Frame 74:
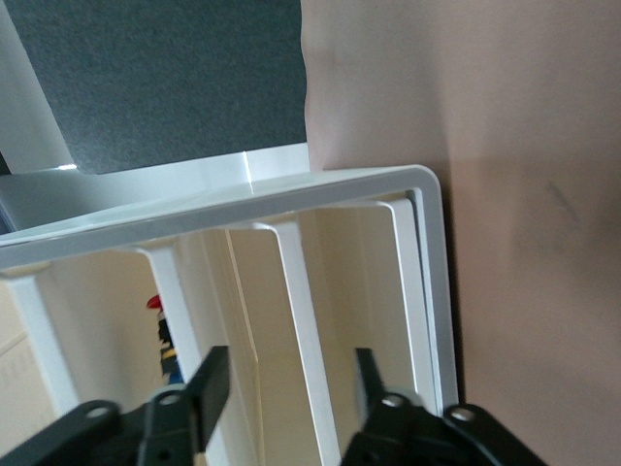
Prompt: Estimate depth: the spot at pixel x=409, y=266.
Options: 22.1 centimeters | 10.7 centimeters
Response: 22.1 centimeters

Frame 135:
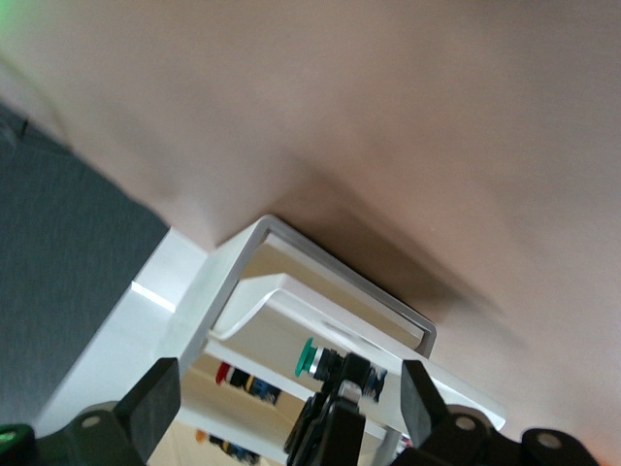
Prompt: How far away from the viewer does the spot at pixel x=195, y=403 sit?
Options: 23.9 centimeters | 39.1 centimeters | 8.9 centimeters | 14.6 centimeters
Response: 39.1 centimeters

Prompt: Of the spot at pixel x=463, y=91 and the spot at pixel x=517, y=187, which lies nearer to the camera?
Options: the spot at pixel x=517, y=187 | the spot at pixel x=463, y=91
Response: the spot at pixel x=463, y=91

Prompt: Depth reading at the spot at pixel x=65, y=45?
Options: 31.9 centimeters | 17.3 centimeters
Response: 31.9 centimeters

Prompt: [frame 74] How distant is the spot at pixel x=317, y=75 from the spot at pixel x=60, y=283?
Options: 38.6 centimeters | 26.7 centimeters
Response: 38.6 centimeters

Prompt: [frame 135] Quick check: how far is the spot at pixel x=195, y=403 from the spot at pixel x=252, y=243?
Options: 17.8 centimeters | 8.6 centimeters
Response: 17.8 centimeters

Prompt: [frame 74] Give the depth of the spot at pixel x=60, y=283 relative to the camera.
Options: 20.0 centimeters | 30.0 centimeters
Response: 20.0 centimeters

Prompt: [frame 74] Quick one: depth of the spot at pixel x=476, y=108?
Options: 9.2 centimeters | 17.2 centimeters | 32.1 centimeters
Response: 17.2 centimeters

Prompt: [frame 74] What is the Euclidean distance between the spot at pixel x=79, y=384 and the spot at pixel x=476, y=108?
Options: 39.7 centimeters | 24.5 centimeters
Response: 24.5 centimeters

